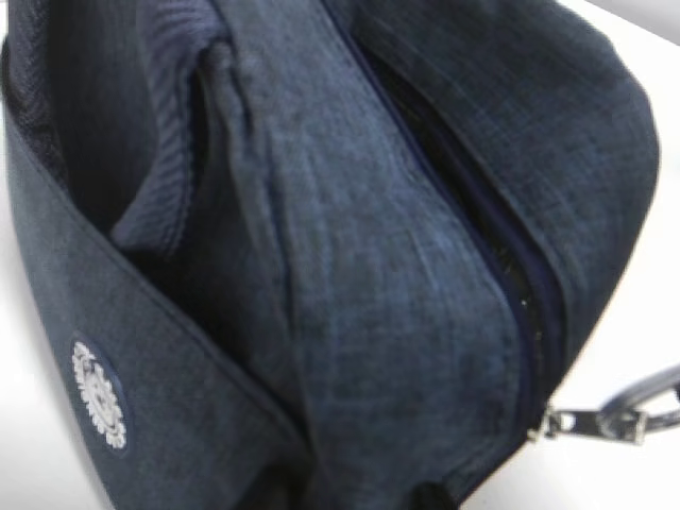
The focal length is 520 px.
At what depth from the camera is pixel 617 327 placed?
321 mm

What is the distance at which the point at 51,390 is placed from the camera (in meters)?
0.24

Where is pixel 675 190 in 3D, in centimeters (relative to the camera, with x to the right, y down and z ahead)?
(26.8, -3.8, 42.3)

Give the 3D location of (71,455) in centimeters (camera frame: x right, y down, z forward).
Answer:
(-11.4, 9.2, 22.3)

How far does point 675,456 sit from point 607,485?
4.7cm

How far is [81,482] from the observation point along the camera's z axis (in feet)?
0.71

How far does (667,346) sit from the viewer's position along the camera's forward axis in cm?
31.9

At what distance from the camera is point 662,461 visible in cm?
26.7

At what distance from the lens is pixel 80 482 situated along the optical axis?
217 millimetres

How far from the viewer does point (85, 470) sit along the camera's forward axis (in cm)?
22.0

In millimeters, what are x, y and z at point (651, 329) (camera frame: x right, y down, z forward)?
(192, 57, 325)

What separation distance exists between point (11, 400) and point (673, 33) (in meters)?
0.66

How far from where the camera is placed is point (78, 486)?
21.6 cm

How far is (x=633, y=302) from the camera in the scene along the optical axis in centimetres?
33.8
